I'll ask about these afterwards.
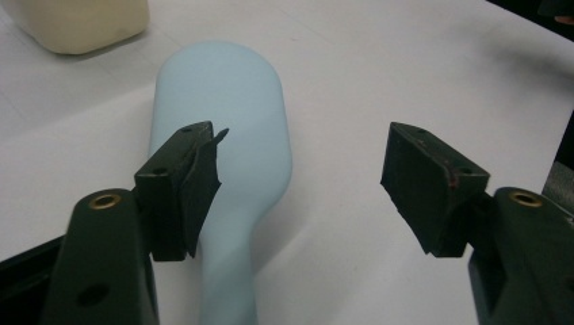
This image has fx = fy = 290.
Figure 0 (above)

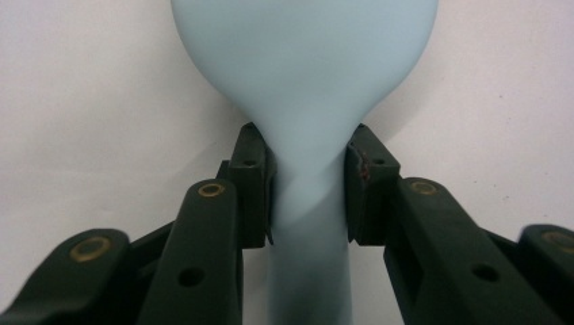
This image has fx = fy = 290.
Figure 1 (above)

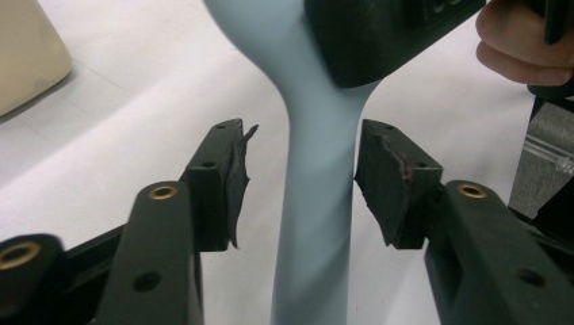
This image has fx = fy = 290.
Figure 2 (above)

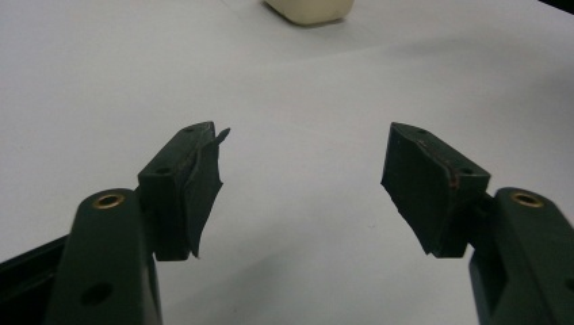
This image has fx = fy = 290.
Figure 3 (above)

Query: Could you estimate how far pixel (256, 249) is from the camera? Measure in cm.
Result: 13.4
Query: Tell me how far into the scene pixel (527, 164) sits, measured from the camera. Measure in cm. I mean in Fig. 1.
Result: 11.1
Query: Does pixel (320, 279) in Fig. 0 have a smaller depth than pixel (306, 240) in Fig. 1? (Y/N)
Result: N.
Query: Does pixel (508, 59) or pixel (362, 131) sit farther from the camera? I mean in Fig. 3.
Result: pixel (508, 59)
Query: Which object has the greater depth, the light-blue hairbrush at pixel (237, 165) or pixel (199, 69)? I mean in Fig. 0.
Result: pixel (199, 69)
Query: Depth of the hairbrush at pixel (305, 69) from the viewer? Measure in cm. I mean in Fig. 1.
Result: 6.9
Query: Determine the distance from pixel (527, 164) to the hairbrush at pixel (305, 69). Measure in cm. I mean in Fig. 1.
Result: 10.0
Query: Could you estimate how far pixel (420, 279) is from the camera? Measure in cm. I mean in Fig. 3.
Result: 13.7
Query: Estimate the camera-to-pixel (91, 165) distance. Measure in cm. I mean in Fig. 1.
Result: 10.7
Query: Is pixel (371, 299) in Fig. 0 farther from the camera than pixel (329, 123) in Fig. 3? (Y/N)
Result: N.
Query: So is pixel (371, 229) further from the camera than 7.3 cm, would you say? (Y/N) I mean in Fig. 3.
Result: Y.
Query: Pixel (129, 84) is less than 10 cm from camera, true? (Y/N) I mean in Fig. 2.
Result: N.
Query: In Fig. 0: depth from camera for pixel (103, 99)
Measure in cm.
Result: 19.8
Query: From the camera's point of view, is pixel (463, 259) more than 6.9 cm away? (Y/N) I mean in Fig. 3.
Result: Y.
